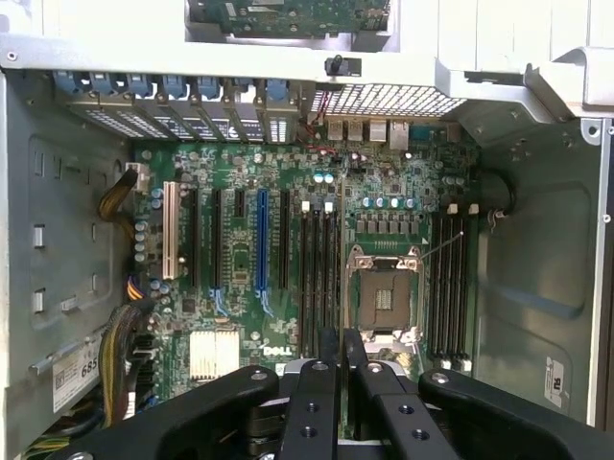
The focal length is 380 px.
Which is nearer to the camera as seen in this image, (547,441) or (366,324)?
(547,441)

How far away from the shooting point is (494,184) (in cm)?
33.6

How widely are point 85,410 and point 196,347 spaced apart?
0.097 metres

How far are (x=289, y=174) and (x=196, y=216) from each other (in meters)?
0.092

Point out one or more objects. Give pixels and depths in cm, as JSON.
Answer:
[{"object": "processor socket", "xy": [384, 292], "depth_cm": 36.1}, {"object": "motherboard", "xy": [289, 240], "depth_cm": 34.8}]

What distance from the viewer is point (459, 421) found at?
0.319ft

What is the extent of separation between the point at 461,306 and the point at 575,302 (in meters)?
0.127

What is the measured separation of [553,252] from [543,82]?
12.0 centimetres

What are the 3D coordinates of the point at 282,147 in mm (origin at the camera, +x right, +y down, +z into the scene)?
(-22, -81, 349)

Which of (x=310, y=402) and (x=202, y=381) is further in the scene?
(x=202, y=381)

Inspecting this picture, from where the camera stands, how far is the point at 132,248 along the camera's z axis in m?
0.346

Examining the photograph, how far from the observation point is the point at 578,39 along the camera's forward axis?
384 millimetres

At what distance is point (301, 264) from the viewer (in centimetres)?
35.1

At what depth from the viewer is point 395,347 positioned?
0.364 metres

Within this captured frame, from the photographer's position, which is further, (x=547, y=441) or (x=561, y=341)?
(x=561, y=341)

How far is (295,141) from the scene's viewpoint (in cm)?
34.5

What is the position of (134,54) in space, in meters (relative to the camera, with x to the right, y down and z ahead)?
(-0.087, -0.092, 0.191)

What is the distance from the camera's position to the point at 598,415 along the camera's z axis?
0.758 feet
